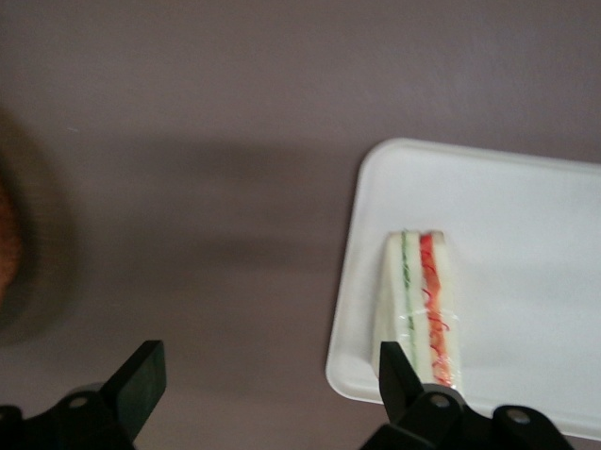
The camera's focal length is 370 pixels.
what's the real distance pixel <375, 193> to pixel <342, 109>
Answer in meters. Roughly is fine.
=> 0.08 m
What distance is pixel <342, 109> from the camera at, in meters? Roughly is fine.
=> 0.31 m
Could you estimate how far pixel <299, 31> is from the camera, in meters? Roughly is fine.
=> 0.30 m
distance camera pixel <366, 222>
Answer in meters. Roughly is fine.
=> 0.34 m
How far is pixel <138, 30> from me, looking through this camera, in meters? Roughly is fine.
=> 0.31 m
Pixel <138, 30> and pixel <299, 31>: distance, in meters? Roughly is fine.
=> 0.14 m
